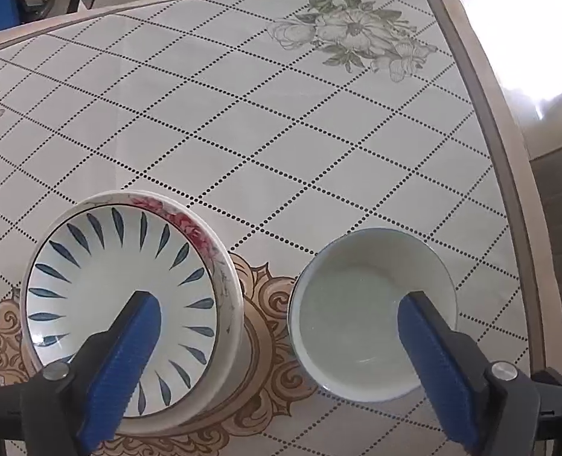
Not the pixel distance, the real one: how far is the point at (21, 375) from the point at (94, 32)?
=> Around 408 mm
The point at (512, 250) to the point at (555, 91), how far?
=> Around 1421 mm
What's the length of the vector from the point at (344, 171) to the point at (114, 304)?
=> Around 242 mm
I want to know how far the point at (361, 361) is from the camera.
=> Around 263 mm
